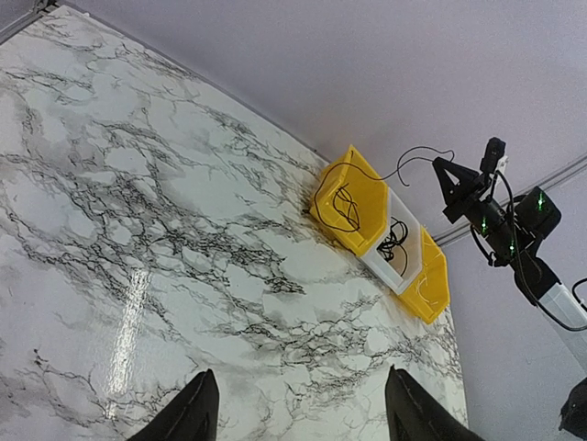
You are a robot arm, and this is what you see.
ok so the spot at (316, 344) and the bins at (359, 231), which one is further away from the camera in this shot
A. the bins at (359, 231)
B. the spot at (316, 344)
A

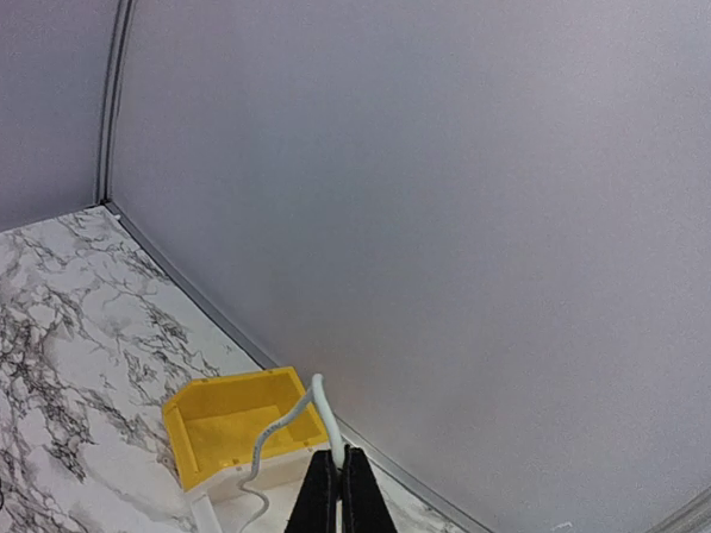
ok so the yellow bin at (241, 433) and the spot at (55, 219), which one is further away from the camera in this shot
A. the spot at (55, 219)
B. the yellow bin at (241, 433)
A

